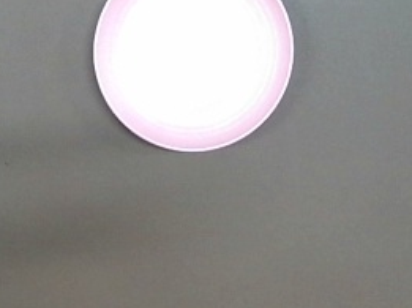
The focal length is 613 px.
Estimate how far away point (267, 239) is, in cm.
65.7
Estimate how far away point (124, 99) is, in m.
0.620
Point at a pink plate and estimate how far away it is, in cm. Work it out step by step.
Location: (193, 51)
Endpoints: (94, 52), (292, 52)
Apparent size = 292 - 94 = 198 px
True size ≈ 19.8 cm
Distance = focal length * true size / apparent size = 613 * 19.8 / 198 = 61.3 cm
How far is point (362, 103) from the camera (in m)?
0.630
